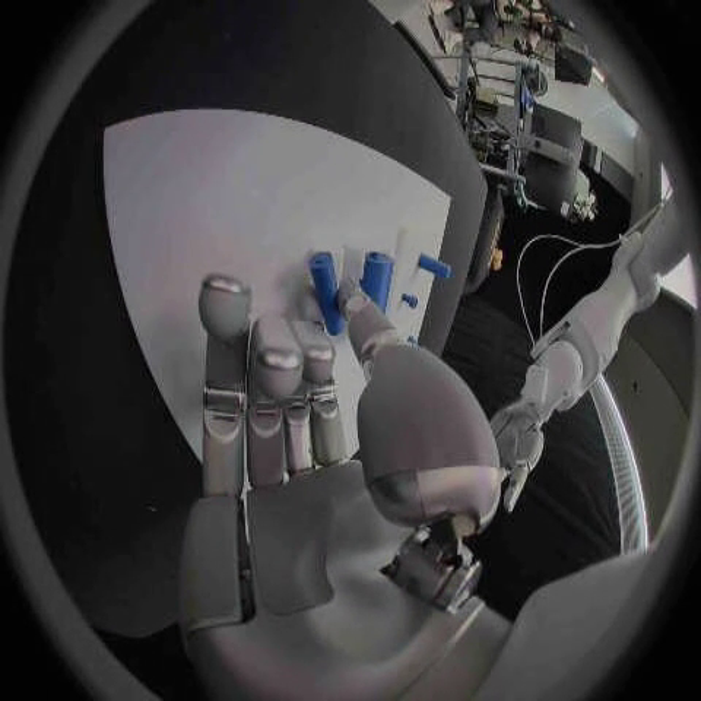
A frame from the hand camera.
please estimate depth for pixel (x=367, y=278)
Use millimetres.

145mm.

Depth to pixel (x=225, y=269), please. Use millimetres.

89mm.

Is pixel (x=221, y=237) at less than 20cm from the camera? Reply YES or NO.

YES.

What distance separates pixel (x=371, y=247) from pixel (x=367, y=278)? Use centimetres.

3.7cm.

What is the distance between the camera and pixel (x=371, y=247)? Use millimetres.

166mm.

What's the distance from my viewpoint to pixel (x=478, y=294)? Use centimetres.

270.5cm.

